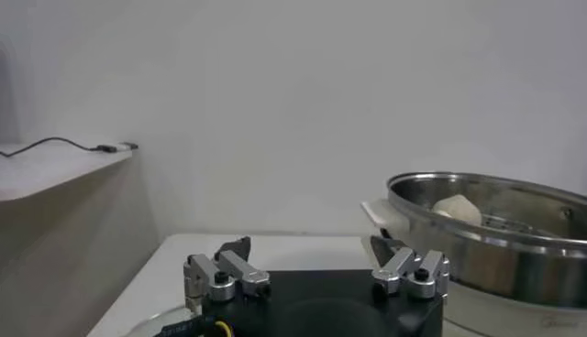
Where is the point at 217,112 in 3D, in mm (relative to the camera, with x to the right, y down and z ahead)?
(-183, -137, 699)

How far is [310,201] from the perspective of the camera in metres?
0.762

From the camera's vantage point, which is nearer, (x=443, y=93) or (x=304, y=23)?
(x=304, y=23)

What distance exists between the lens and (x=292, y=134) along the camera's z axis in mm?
718

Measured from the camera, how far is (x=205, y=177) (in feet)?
2.417

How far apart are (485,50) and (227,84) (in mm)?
599

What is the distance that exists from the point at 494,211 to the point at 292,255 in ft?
1.331

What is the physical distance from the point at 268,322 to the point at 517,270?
0.291 metres

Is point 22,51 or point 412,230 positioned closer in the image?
point 412,230

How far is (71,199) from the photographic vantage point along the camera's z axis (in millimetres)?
734

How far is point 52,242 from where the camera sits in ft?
2.478

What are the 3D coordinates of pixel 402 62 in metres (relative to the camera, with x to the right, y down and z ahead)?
(0.242, -0.248, 0.686)

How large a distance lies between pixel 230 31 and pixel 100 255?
64.8 centimetres

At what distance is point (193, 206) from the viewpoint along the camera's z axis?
0.754 meters

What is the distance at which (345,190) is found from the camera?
758 millimetres

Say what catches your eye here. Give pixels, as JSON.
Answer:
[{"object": "steamer", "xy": [495, 229]}]

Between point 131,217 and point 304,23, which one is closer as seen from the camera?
point 304,23

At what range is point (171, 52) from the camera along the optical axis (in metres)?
0.663
